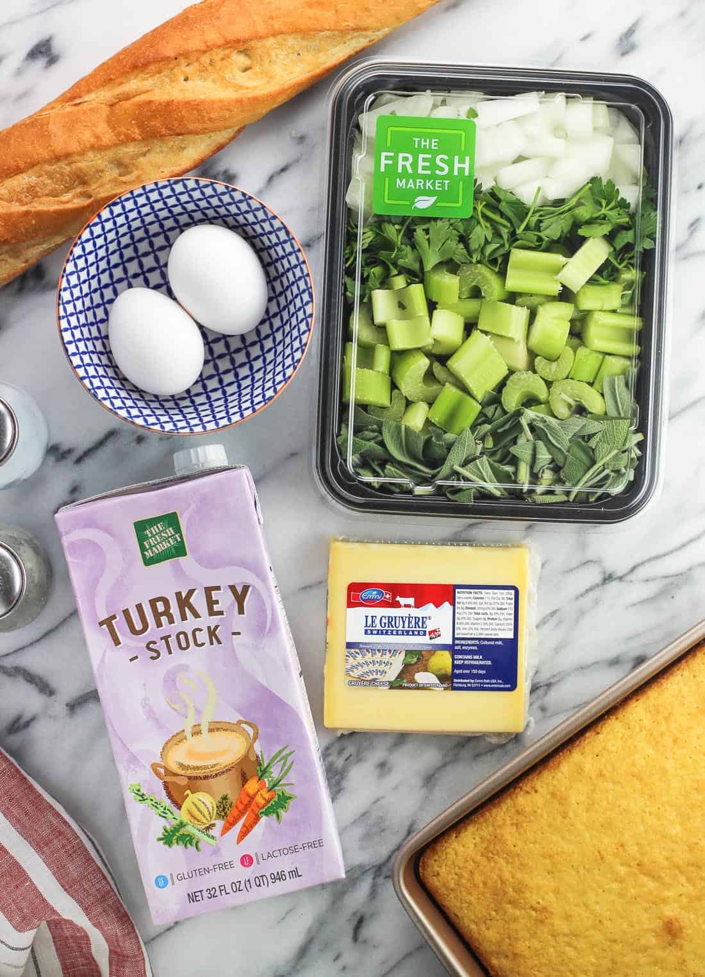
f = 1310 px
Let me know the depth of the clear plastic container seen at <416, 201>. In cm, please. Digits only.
63.1
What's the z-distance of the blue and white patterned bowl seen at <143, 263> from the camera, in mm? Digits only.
635
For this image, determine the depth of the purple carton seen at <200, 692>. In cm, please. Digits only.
59.8
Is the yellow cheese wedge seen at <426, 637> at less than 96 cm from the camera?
Yes.
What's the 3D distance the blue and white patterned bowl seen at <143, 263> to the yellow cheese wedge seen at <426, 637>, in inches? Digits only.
9.1
